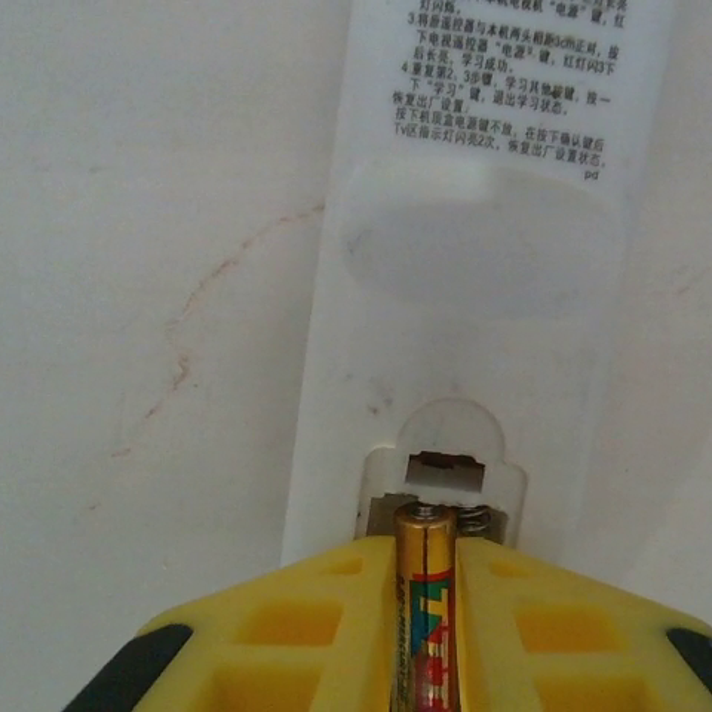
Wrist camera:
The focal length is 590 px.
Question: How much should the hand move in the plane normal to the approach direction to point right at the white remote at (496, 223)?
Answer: You'd move 0.4 inches to the right and 2.0 inches up.

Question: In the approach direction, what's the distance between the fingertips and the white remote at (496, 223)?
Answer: Looks like 0.7 inches.

